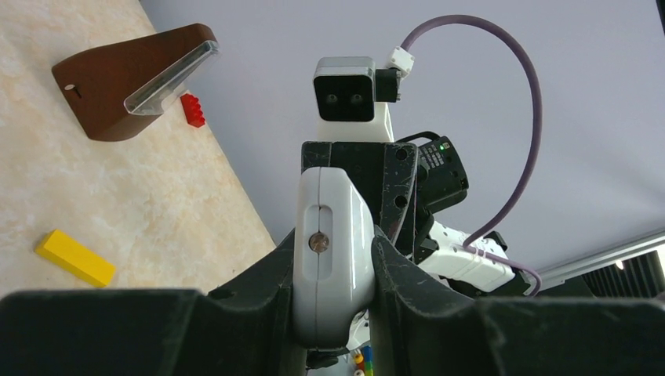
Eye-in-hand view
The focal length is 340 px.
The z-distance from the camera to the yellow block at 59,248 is 34 cm.
